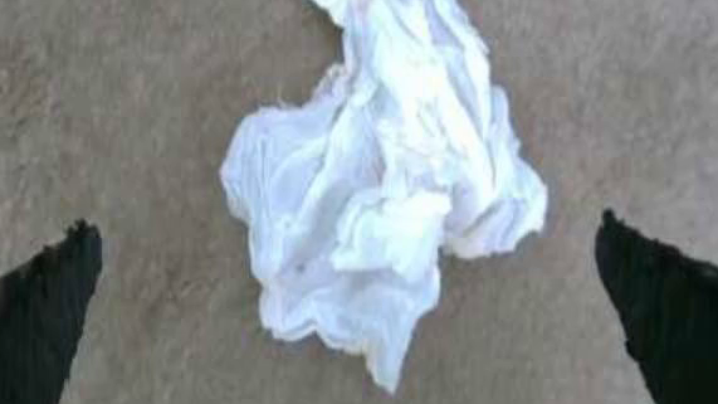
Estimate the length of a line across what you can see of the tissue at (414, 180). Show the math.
Actual size: about 9.9 cm
Opposite edges: (251, 113), (537, 232)
Apparent size = sqrt((537 - 251)^2 + (232 - 113)^2) = 310 px
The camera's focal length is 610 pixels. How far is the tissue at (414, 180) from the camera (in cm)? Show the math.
Distance from the camera = focal length * actual size / apparent size = 610 * 9.9 / 310 = 19.5 cm
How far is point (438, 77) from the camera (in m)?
0.19
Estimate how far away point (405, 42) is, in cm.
19.5
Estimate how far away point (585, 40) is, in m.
0.21
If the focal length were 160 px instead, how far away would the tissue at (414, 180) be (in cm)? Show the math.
Distance from the camera = focal length * actual size / apparent size = 160 * 9.9 / 310 = 5.1 cm
